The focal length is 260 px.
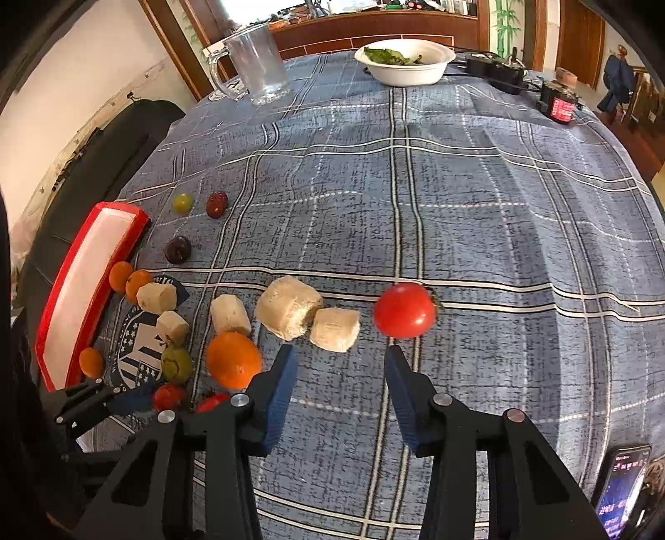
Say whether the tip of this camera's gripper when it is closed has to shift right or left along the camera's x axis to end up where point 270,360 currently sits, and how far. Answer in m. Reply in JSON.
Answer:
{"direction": "left", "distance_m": 0.046}

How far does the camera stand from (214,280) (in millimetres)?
199

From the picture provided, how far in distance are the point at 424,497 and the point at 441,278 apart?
0.138 meters

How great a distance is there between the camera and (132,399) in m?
0.130

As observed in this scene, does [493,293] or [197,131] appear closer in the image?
[493,293]

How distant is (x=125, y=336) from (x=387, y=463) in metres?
0.267

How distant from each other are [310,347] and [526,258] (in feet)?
0.533

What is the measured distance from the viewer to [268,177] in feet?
0.767

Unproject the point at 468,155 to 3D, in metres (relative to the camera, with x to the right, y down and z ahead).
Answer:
(0.124, -0.125, 0.199)

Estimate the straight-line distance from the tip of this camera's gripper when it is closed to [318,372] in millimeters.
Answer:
30

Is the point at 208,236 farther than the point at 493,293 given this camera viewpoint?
Yes

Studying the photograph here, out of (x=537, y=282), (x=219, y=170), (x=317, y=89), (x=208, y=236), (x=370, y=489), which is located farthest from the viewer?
(x=317, y=89)

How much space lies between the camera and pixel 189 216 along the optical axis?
0.814ft

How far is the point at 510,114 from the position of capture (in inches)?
8.59

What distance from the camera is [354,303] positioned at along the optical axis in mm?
165

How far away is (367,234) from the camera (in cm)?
18.4

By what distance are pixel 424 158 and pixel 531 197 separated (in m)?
0.105

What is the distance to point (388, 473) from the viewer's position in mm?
114

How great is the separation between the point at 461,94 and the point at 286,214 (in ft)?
0.908

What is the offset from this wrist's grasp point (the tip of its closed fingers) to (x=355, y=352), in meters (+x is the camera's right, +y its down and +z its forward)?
(0.009, 0.004, 0.022)

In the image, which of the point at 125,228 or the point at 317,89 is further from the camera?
the point at 317,89

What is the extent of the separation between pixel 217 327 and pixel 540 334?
0.693 feet

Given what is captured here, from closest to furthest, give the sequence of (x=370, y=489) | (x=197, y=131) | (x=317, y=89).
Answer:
(x=370, y=489)
(x=317, y=89)
(x=197, y=131)

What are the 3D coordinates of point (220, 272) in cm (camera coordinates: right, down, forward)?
(-10.1, -1.1, 20.1)

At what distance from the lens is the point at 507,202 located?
165mm

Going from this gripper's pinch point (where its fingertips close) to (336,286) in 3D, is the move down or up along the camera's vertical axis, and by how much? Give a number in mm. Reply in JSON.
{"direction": "up", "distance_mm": 36}

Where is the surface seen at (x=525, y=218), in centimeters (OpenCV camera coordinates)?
(14.4, -5.2, 15.5)
